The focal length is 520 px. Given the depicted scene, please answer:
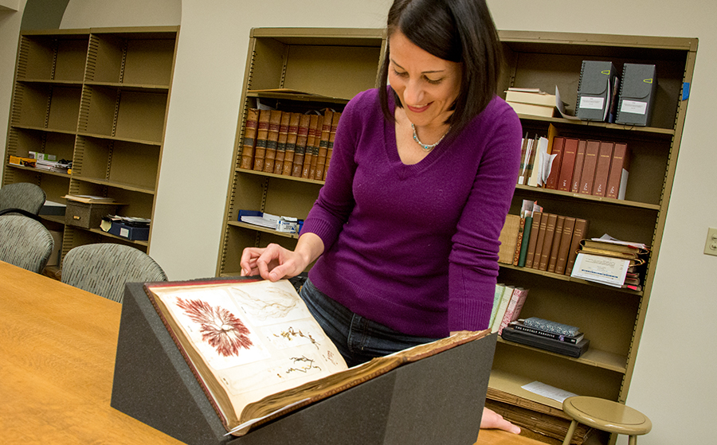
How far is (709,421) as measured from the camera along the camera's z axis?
227 cm

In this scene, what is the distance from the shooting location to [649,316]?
235 cm

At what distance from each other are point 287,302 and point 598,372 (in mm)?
2316

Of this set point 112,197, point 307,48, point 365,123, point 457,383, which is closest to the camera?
point 457,383

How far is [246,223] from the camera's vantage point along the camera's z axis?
10.6 ft

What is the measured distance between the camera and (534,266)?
2.51 meters

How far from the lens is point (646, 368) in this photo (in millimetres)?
2350

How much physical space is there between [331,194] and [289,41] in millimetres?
2535

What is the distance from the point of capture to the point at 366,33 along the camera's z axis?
287cm

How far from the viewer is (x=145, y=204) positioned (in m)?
4.23

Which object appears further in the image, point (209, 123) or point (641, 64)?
point (209, 123)

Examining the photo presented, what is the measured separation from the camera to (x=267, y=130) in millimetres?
3184

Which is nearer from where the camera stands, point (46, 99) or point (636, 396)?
point (636, 396)

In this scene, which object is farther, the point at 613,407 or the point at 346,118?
the point at 613,407

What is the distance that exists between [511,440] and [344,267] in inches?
17.2

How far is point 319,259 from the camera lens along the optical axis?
1.11 meters

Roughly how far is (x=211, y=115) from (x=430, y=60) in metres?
2.91

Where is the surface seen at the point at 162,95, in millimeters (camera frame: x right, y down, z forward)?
(-1595, -1029, 4184)

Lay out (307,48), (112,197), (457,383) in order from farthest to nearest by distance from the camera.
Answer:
1. (112,197)
2. (307,48)
3. (457,383)

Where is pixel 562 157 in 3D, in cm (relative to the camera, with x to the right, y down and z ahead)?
(98, -32, 248)

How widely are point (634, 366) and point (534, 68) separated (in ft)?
5.18

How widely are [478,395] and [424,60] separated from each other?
0.49 m

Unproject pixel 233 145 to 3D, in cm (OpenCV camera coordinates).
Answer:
(-81, -50, 335)
